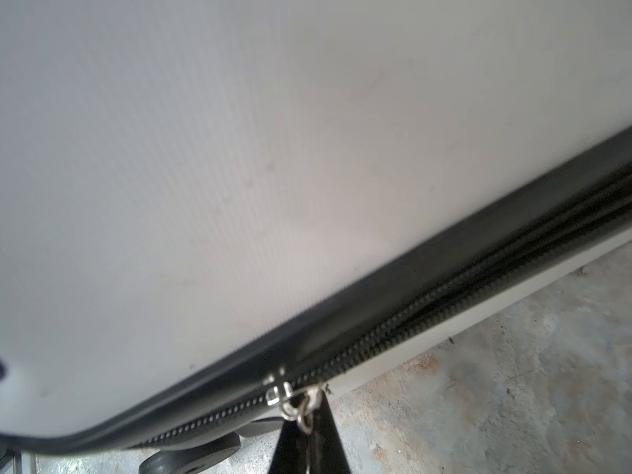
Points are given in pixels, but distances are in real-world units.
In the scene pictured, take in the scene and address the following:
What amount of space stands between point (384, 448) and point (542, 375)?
0.107 m

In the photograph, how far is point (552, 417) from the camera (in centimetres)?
15.6

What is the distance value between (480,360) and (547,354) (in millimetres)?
37

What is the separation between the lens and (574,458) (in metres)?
0.145

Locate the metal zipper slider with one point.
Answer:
(278, 394)

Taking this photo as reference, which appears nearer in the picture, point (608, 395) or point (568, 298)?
point (608, 395)

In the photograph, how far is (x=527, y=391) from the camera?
16.5 centimetres

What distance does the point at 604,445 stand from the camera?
14.5cm

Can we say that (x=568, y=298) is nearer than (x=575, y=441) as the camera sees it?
No

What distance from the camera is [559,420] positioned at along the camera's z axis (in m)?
0.154

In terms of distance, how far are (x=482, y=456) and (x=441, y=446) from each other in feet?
0.071

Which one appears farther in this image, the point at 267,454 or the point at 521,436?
the point at 267,454

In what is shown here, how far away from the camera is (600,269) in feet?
0.611

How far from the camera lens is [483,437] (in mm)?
159

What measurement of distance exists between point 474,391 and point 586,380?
6.0 centimetres

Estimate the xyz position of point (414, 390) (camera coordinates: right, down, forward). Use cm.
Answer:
(6.7, 9.9, 18.0)

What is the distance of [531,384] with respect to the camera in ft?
0.543

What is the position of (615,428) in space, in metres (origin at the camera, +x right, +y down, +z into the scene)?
(0.163, 0.097, 0.148)
